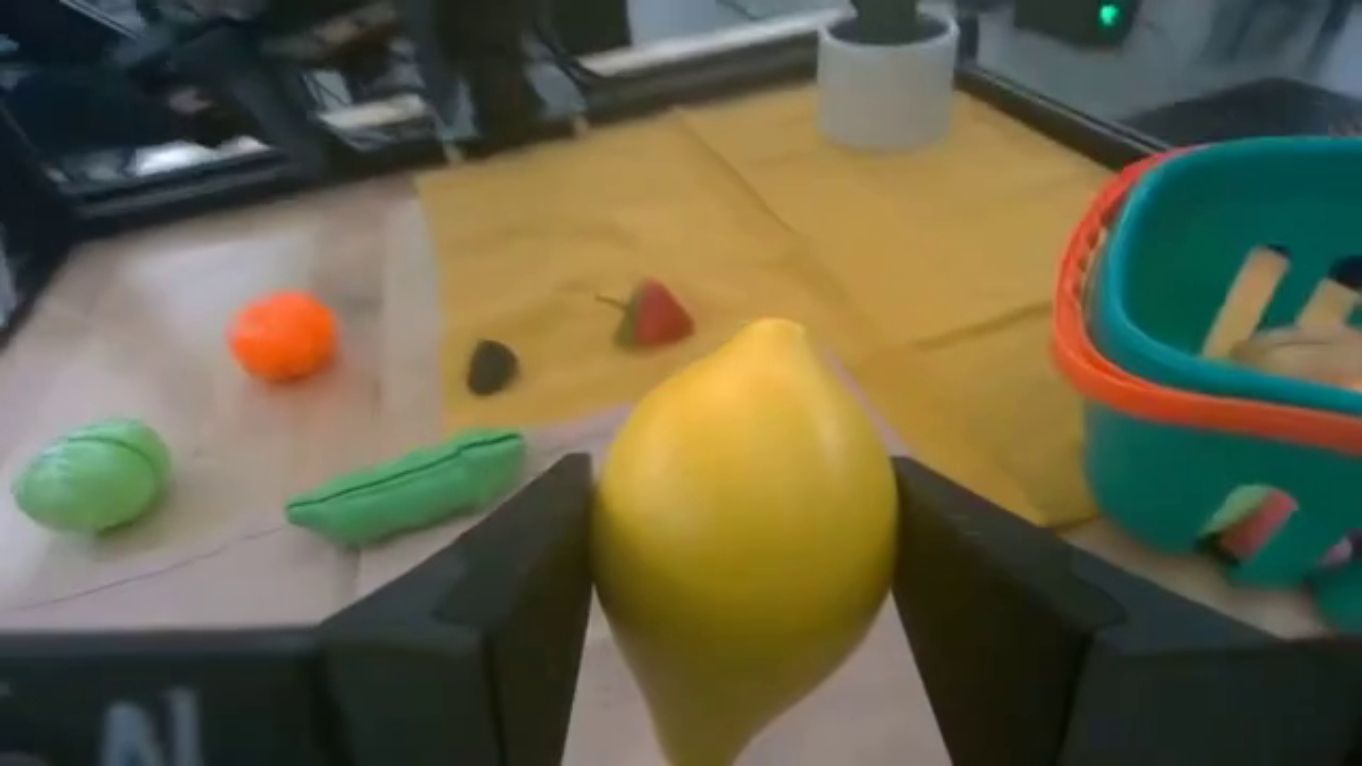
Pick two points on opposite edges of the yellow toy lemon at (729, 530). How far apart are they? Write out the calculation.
Actual size ~ 4.4 cm
Endpoints: (643, 401), (826, 675)
Size in pixels = sqrt((826 - 643)**2 + (675 - 401)**2) = 329 px
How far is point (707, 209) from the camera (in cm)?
47.1
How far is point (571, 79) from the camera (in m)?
0.61
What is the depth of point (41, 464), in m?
0.28
